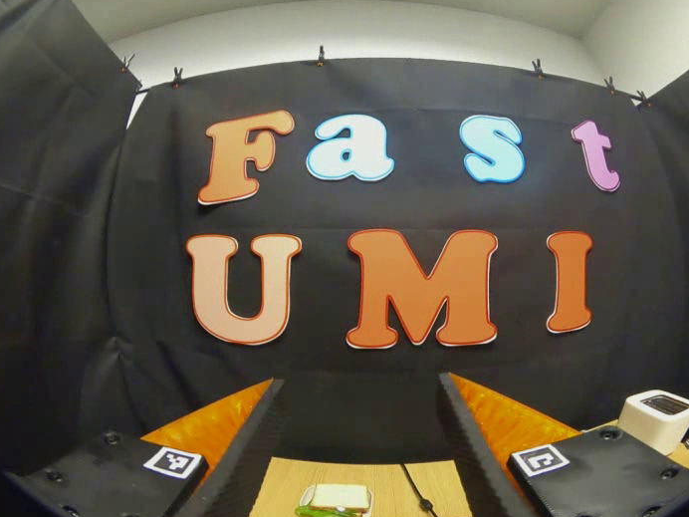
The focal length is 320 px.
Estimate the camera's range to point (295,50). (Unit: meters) 1.528 m
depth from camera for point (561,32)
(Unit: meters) 1.448 m
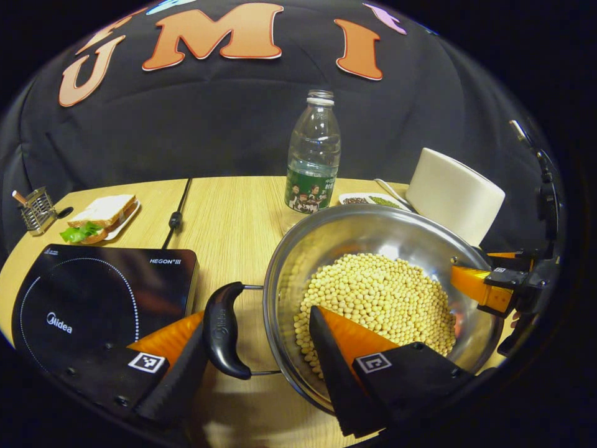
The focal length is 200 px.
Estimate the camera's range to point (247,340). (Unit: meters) 0.156 m
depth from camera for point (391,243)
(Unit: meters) 0.258 m
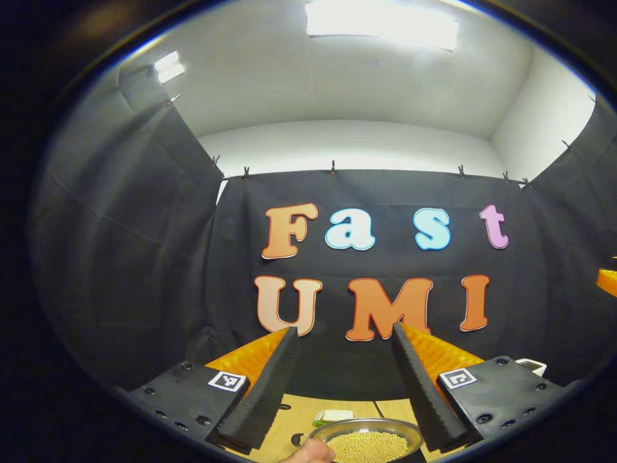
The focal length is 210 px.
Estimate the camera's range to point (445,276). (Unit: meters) 0.741 m
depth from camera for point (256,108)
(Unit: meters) 1.974 m
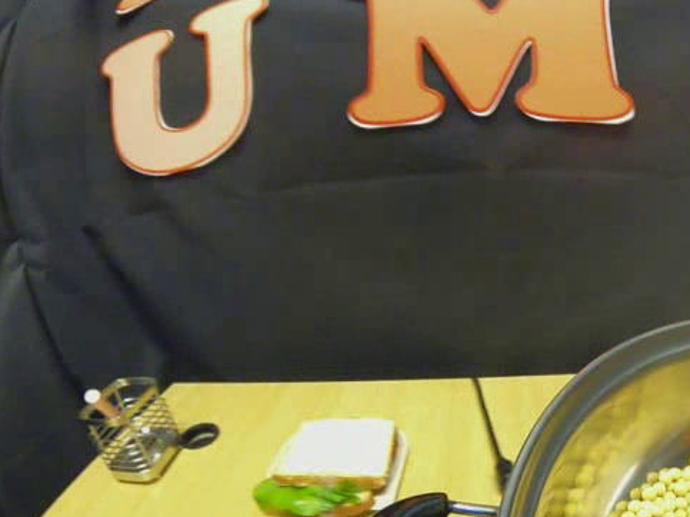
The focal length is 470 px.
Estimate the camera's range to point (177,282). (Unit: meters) 0.745 m
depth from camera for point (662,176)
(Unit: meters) 0.520 m
